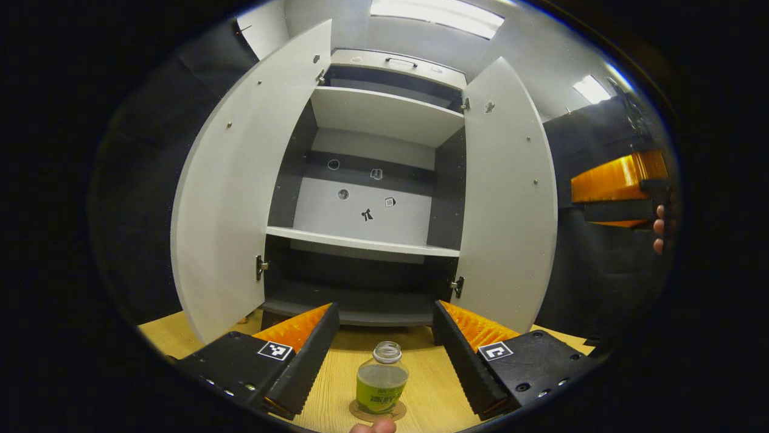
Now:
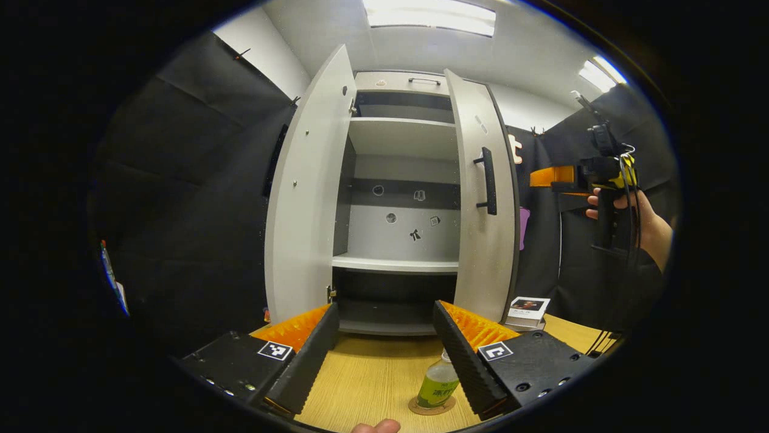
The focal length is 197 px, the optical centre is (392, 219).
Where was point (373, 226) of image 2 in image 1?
[323, 201]
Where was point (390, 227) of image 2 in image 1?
[341, 204]
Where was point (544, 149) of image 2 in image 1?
hidden
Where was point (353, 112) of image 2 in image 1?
[321, 82]
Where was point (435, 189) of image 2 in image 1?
[393, 169]
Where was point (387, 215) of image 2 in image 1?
[339, 191]
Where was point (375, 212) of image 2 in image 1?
[327, 186]
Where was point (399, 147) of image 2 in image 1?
[362, 122]
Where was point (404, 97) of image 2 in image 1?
[378, 74]
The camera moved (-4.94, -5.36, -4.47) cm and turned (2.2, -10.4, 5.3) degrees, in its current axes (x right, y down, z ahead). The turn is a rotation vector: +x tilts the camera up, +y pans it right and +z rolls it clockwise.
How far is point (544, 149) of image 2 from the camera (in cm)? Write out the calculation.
Same point in image 1: hidden, so can't triangulate
Depth by eye ≈ 91.6 cm
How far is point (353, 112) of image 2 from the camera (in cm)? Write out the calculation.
Same point in image 1: (321, 82)
Lens distortion: too large to triangulate
Depth by eye ≈ 50.2 cm
